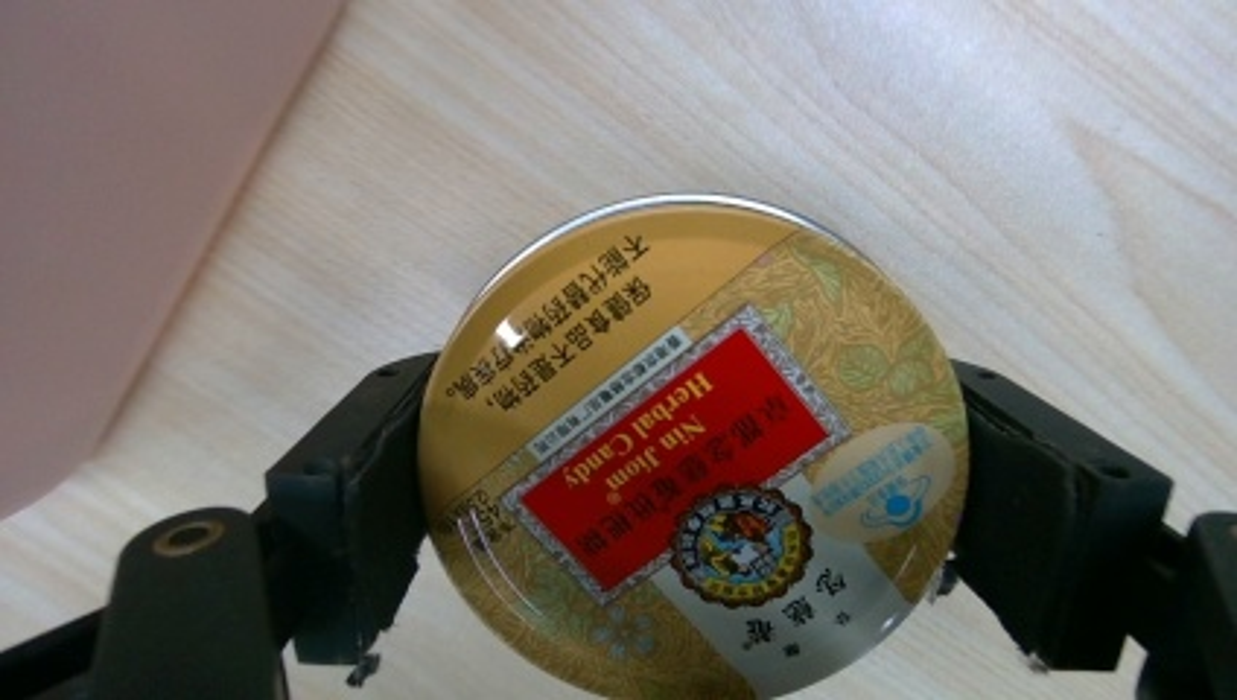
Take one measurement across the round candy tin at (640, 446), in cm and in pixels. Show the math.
True size ≈ 6.0 cm
Edge pixels: (421, 446), (967, 446)
Apparent size = 967 - 421 = 546 px
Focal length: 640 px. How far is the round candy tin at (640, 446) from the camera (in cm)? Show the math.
Depth = focal length · true size / apparent size = 640 · 6.0 / 546 = 7.0 cm
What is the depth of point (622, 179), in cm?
12.9
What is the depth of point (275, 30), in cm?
12.3
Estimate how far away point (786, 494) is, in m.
0.069
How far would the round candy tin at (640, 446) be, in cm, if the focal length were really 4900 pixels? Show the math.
Depth = focal length · true size / apparent size = 4900 · 6.0 / 546 = 53.8 cm
